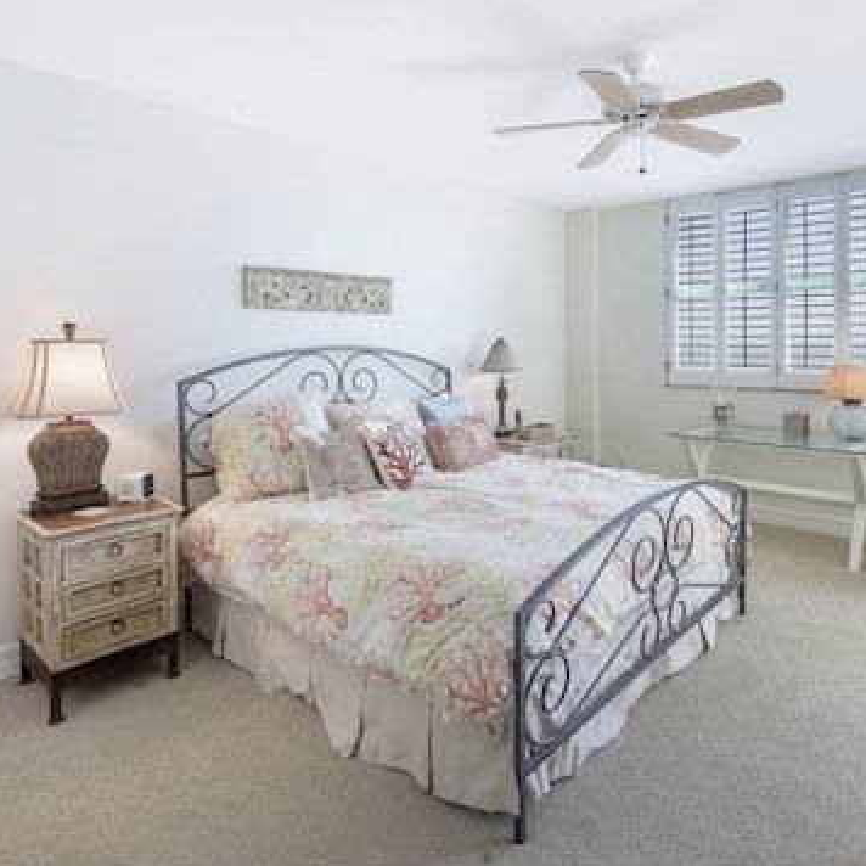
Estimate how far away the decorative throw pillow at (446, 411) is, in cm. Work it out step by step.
Opposite edges: (418, 413), (466, 405)
True span ~ 30.6 cm
Span in pixels = sqrt((466 - 418)**2 + (413 - 405)**2) = 49 px
Focal length ~ 630 px
Distance from the camera = focal length * true span / span in pixels = 630 * 30.6 / 49 = 393.4 cm
